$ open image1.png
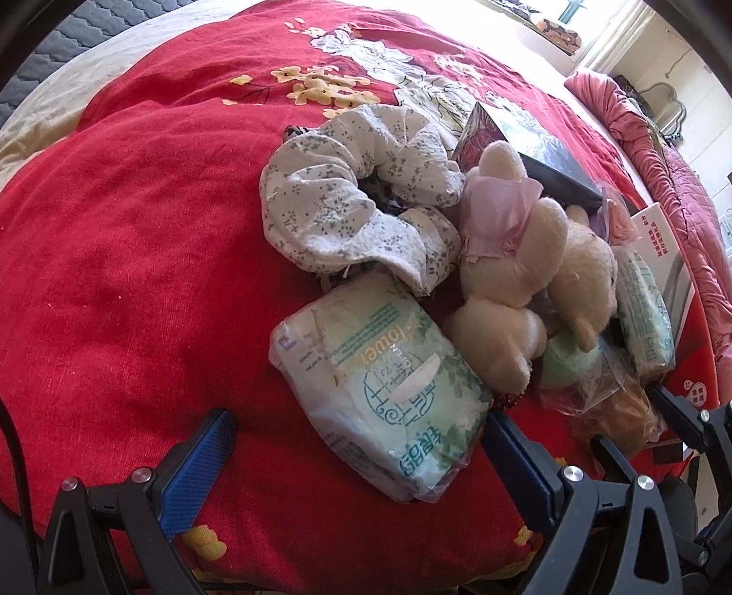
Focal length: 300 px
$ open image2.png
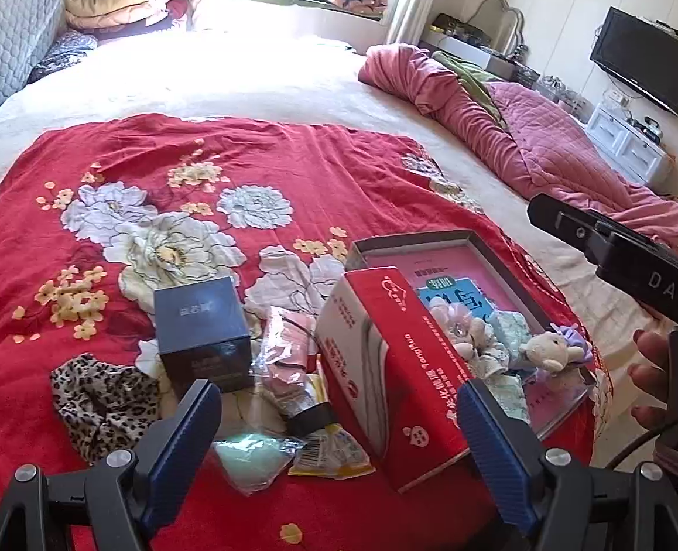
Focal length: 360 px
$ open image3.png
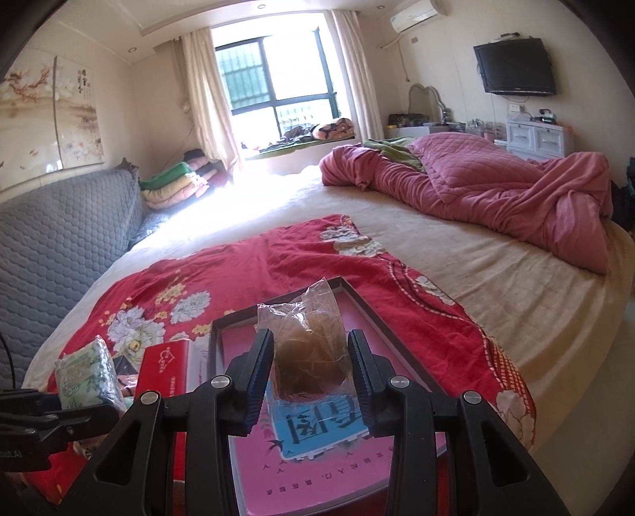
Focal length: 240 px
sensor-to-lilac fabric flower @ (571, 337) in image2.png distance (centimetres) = 35.5
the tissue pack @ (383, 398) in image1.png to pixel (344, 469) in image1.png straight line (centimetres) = 3.4
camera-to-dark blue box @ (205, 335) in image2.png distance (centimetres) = 25.9
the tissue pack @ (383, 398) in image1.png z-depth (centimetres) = 8.9
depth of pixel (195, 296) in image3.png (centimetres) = 51.8
